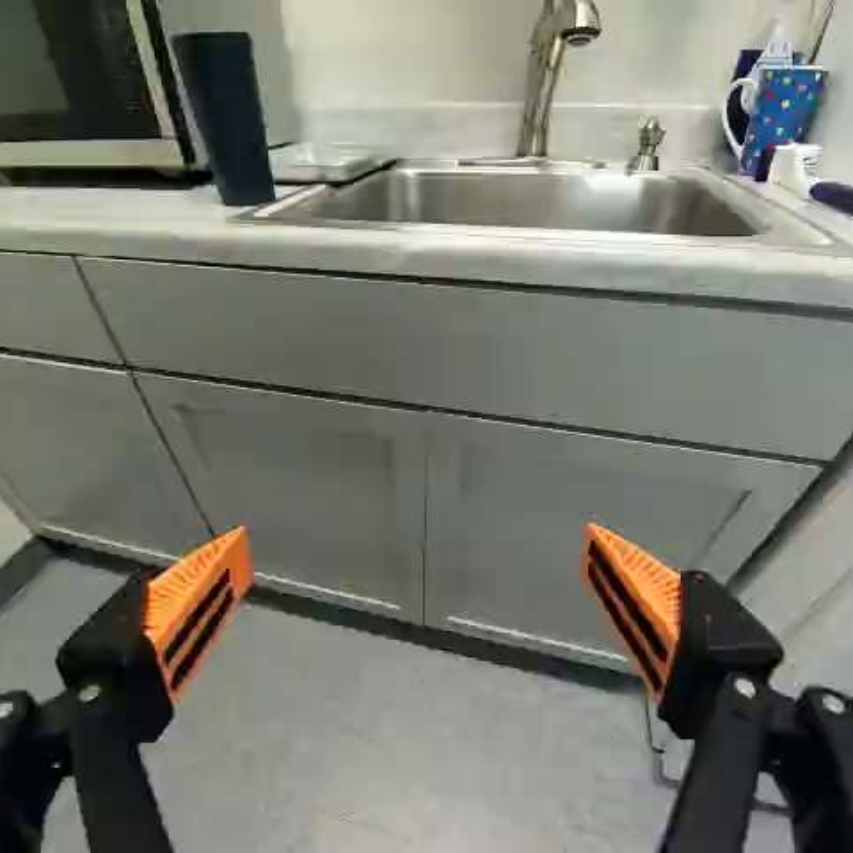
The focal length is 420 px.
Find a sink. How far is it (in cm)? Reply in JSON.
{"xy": [521, 199], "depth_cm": 76.5}
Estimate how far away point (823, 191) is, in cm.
50.0
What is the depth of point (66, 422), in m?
0.74
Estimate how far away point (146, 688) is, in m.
0.11
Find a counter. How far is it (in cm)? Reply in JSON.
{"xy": [23, 217], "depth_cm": 53.4}
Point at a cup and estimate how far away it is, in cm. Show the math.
Pixel: (224, 118)
Edge pixels: (194, 123), (263, 112)
Size in the image = sqrt((263 - 194)^2 + (123 - 112)^2) = 70 px
Physical size: about 8.2 cm
Depth = focal length * physical size / size in the image = 420 * 8.2 / 70 = 49.2 cm
